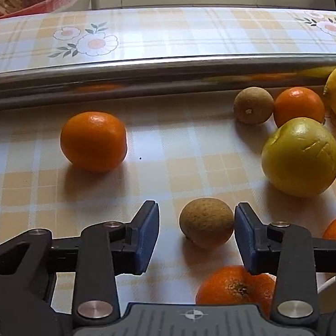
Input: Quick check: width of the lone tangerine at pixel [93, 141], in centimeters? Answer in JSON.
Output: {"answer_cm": 4.0}
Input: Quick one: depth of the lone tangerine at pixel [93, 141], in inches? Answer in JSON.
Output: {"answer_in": 7.3}
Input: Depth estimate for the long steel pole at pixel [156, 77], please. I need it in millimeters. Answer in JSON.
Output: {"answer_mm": 239}
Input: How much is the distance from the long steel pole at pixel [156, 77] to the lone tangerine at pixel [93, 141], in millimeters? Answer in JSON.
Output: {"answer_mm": 76}
